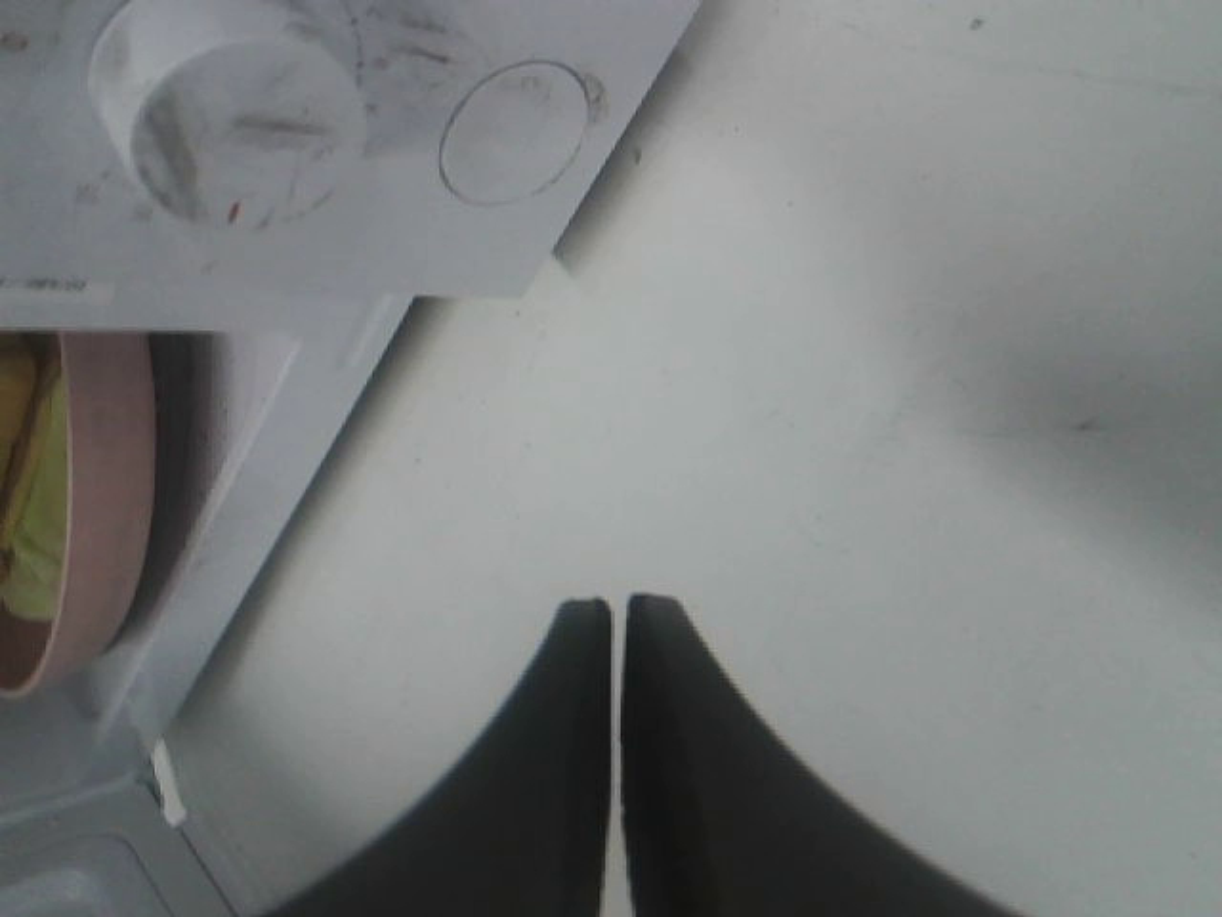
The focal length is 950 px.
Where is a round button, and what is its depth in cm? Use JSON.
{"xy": [512, 130], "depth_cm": 19.7}
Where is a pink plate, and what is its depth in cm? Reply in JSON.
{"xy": [115, 497], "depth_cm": 28.3}
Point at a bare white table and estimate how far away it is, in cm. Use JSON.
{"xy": [919, 476], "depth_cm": 19.4}
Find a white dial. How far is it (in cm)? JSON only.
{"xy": [231, 86], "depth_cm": 13.8}
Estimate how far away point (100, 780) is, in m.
0.406
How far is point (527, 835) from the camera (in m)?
0.069
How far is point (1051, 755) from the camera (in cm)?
18.0
